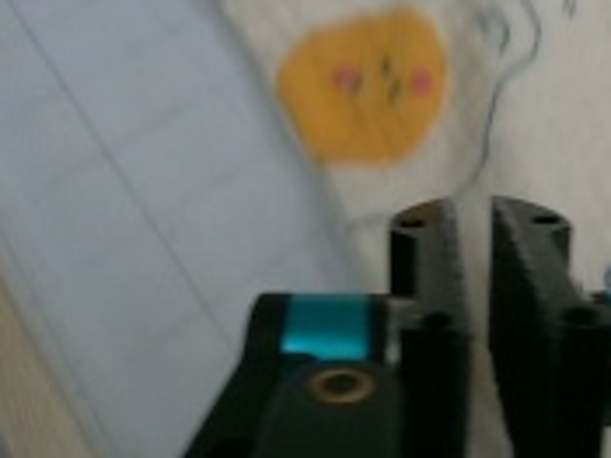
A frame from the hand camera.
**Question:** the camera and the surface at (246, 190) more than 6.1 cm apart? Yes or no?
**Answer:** yes

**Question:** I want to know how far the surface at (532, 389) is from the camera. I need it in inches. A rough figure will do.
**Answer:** 3 in

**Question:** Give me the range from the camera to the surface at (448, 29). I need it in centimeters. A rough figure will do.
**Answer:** 15 cm

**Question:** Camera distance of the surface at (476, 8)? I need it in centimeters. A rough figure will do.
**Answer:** 15 cm

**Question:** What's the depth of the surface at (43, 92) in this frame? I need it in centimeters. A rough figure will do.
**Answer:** 16 cm

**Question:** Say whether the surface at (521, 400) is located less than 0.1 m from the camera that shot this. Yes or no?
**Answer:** yes

